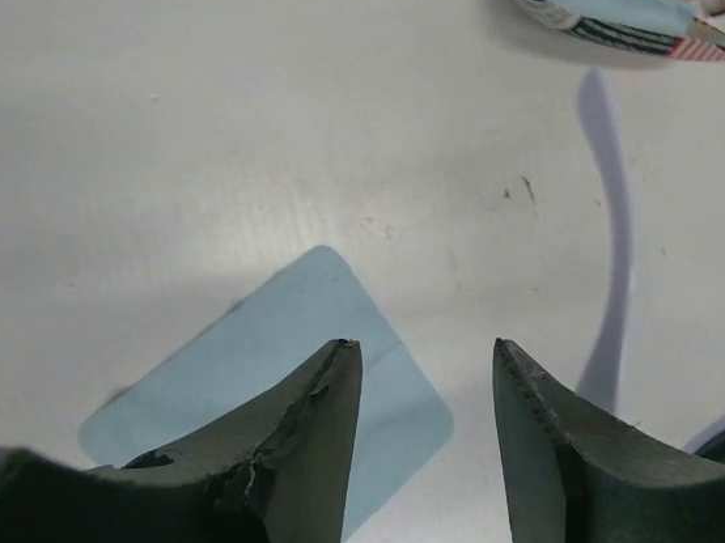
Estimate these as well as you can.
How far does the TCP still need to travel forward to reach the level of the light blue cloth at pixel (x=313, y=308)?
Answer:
3.4 in
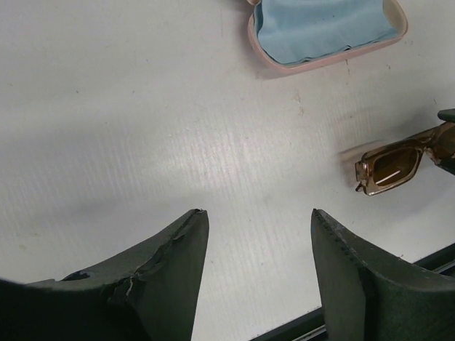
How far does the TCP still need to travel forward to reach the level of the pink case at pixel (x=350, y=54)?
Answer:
7.3 in
